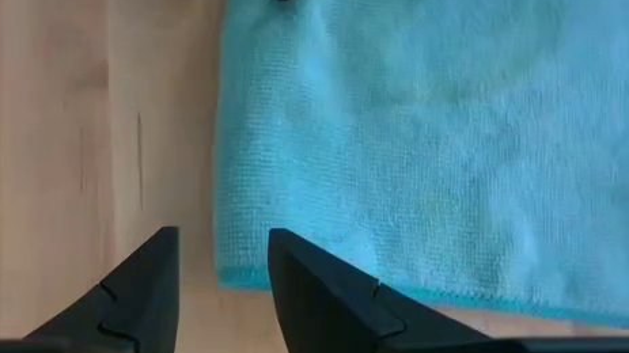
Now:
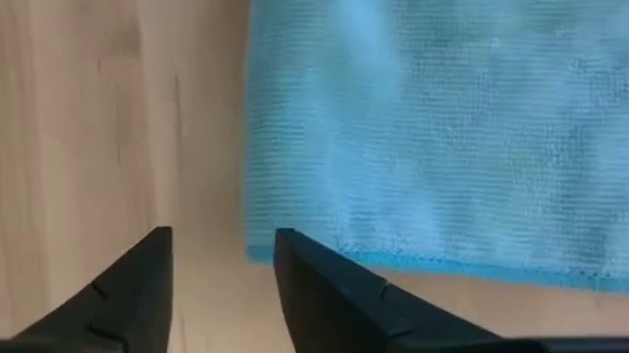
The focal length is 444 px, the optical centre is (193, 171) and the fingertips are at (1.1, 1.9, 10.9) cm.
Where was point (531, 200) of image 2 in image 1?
[444, 235]
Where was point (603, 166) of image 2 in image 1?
[495, 210]
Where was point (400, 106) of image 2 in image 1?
[344, 152]
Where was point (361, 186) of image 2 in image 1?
[315, 216]
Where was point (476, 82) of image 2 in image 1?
[401, 137]
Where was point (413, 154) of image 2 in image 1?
[354, 192]
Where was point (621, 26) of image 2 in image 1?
[501, 105]
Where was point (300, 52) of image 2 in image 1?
[268, 99]
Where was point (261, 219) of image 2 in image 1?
[235, 241]
